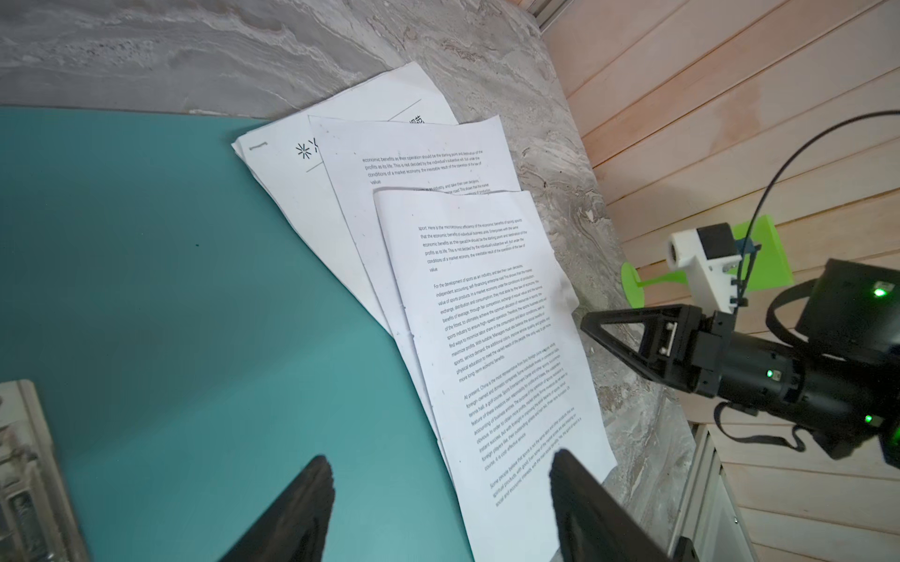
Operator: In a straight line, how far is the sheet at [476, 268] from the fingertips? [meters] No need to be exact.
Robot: Approximately 0.21 meters.
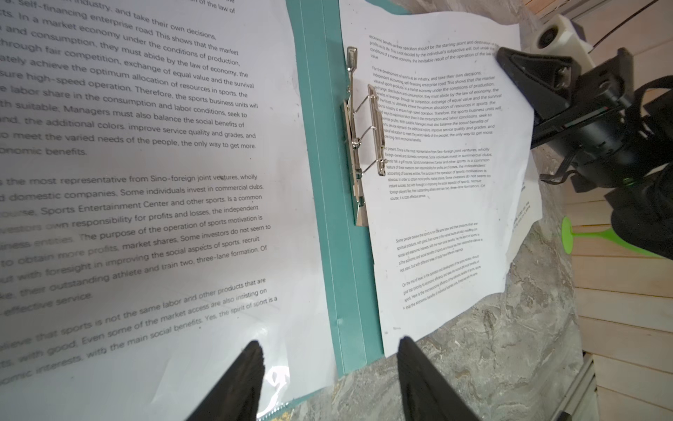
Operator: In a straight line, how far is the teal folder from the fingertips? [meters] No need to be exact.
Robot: Approximately 0.23 meters.
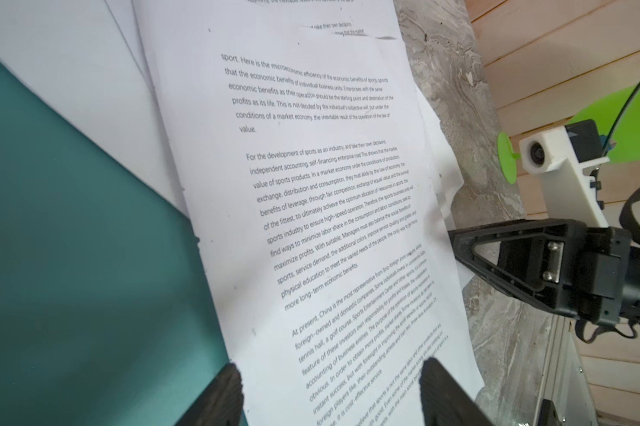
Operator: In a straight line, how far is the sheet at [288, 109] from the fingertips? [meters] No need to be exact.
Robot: Approximately 0.13 meters.
